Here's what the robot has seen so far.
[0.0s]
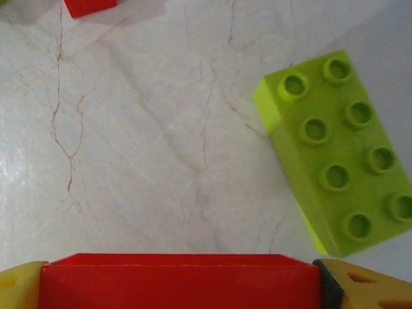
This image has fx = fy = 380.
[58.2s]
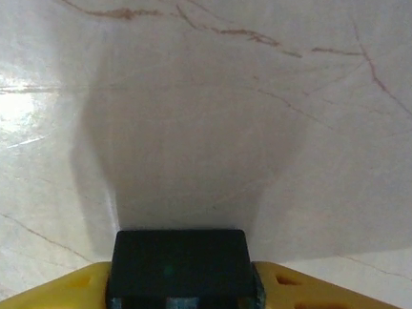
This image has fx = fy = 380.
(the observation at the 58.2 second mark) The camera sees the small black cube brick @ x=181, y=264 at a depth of 8.4 cm.
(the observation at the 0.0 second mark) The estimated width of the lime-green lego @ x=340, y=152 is 3.6 cm.
